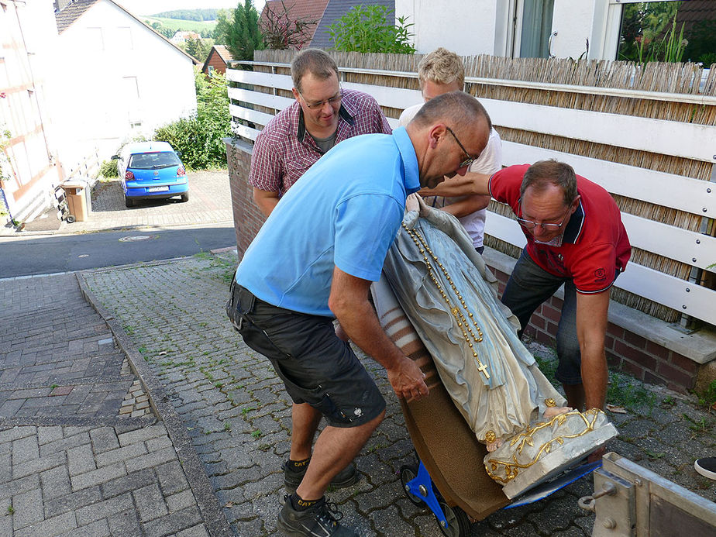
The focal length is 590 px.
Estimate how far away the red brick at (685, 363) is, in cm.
370.1
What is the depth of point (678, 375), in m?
3.789
